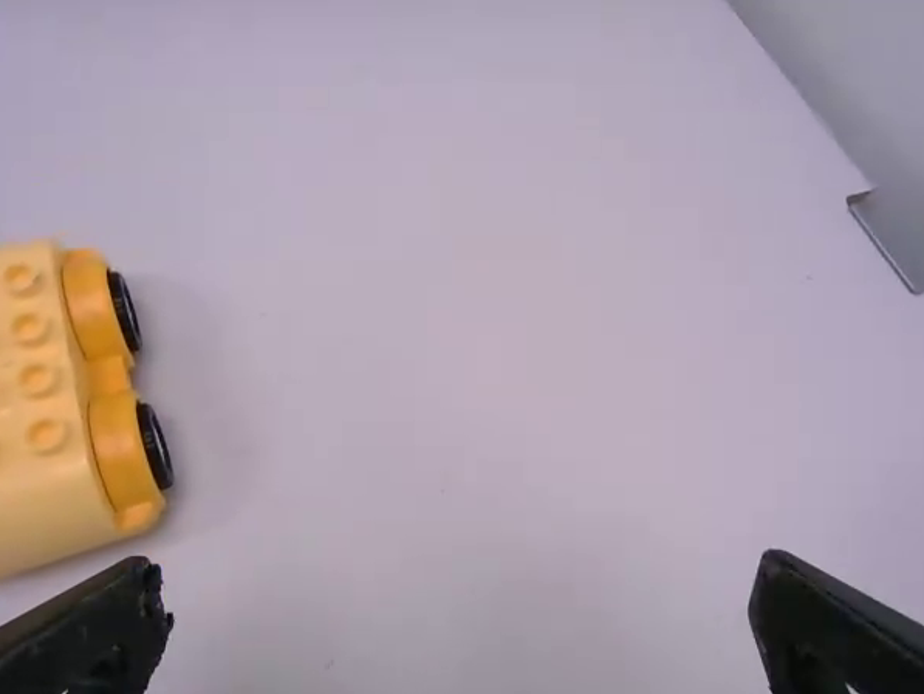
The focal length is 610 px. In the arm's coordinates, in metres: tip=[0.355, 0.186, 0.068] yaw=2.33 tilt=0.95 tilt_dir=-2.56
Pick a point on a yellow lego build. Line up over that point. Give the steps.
Yellow lego build: at (65, 474)
Where the gripper would land: (376, 633)
Offset right in the picture: about -0.084 m
Offset up in the picture: about 0.032 m
Picture right, in the arm's axes = (cos(yaw), sin(yaw)) = (cos(2.33), sin(2.33)) = (-0.688, 0.725)
Picture up, in the arm's axes = (-sin(yaw), cos(yaw)) = (-0.725, -0.688)
Move = offset right * picture right + offset up * picture up = -0.084 * (-0.688, 0.725) + 0.032 * (-0.725, -0.688) = (0.035, -0.083) m
Target = tip + move = (0.355, 0.186) + (0.035, -0.083) = (0.390, 0.103) m
Length of the move = sqrt(0.035^2 + (-0.083)^2) = 0.090 m
Already lined up (within 0.02 m)? 0.090 >= 0.02, so no
